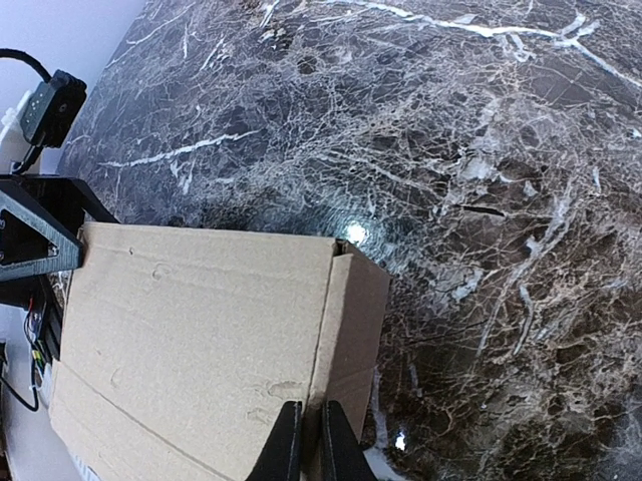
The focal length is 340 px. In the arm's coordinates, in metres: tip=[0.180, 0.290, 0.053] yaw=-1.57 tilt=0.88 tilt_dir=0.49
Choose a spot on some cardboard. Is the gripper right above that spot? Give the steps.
Cardboard: at (197, 328)
Going straight down, the gripper lands at: (312, 415)
Gap right in the image: about -0.045 m
Gap up in the image: about 0.027 m
Image right, in the arm's axes = (cos(yaw), sin(yaw)) = (cos(-1.57), sin(-1.57)) = (0.001, -1.000)
Image up, in the arm's axes = (-sin(yaw), cos(yaw)) = (1.000, 0.001)
Move = gap right * image right + gap up * image up = -0.045 * (0.001, -1.000) + 0.027 * (1.000, 0.001) = (0.027, 0.045) m
Goal = tip + move = (0.180, 0.290) + (0.027, 0.045) = (0.207, 0.335) m
Distance to move = sqrt(0.027^2 + 0.045^2) = 0.052 m
Lined up (within 0.02 m)? 0.052 >= 0.02, so no
